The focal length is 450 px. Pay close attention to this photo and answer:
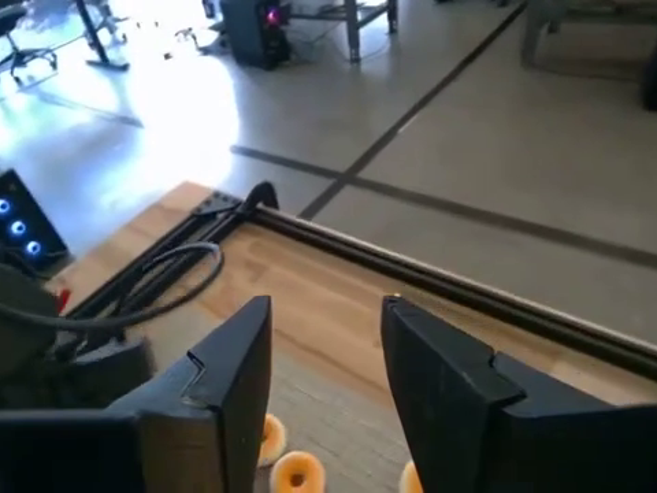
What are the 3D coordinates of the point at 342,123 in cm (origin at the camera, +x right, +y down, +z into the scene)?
(8.1, -73.2, 267.0)

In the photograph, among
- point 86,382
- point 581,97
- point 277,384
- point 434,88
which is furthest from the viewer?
point 434,88

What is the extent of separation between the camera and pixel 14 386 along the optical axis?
27.9cm

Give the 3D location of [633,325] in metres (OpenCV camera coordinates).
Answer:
(0.953, 0.247, 1.465)

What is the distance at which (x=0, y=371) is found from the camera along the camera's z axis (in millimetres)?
230

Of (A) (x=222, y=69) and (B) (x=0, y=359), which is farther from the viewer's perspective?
(A) (x=222, y=69)

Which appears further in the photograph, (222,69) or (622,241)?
(222,69)

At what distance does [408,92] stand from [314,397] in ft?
8.847

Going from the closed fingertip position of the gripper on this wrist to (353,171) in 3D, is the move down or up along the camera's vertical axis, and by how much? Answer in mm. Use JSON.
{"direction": "up", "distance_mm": 399}

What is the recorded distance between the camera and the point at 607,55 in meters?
2.764

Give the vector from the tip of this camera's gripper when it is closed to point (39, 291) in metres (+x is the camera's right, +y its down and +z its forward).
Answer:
(-0.176, 0.009, 0.144)

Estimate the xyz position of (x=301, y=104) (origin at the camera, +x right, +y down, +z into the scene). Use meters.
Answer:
(-0.182, -0.941, 2.944)

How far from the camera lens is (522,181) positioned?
6.723 feet

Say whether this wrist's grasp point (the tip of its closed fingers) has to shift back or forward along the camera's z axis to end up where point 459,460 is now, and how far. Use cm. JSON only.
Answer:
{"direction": "back", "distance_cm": 3.8}

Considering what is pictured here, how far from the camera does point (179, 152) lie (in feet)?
8.861

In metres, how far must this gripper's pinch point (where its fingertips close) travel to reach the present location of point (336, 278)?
0.466

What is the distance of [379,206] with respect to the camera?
6.714 feet

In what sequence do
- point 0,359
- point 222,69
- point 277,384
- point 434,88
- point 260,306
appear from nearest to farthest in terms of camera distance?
point 260,306
point 0,359
point 277,384
point 434,88
point 222,69

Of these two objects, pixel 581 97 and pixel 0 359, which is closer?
pixel 0 359

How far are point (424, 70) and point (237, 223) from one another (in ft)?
9.046

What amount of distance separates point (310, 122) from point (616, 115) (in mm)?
1616

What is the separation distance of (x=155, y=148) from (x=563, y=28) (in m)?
2.873

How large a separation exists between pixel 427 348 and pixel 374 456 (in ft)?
1.211

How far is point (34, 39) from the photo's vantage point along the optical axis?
4.060 metres

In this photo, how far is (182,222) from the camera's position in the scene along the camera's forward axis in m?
0.673

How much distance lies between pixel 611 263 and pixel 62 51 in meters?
5.082

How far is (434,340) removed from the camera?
8.2cm
